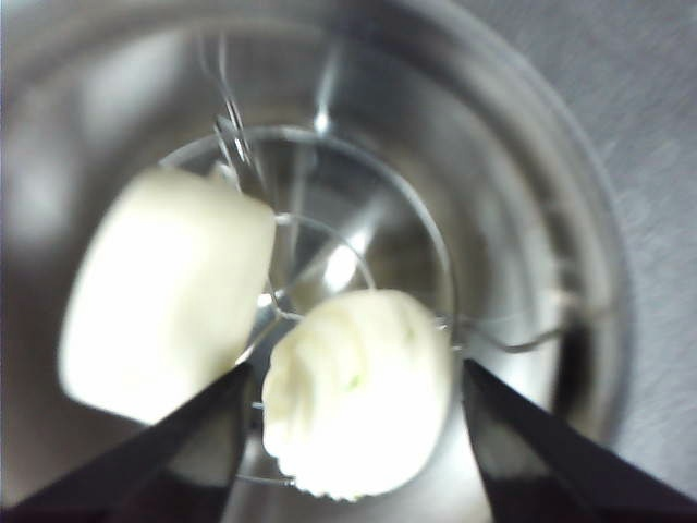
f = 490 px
[request] When handing tools across in bottom-to-top image order, which of the ridged bun near (359, 392) or the smooth bun near (164, 294) passes over first?
[reply] the ridged bun
[request] After spinning the image half a turn, is the smooth bun near (164, 294) on the left-hand side?
[reply] no
[request] If the smooth bun near (164, 294) should be pushed toward the ridged bun near (359, 392), do the fingers go on its right or left side in the camera image?
[reply] left
